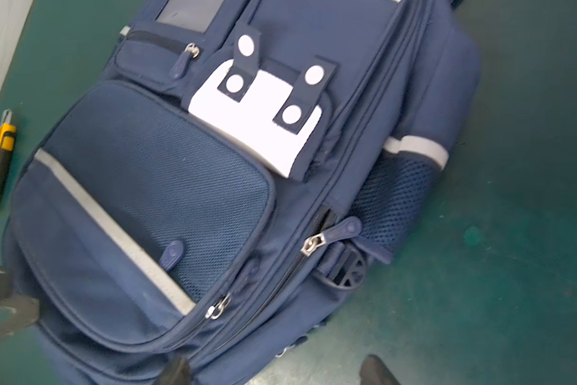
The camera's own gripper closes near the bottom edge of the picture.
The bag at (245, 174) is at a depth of 22.4 centimetres.
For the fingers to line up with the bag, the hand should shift 1.5 centimetres left.
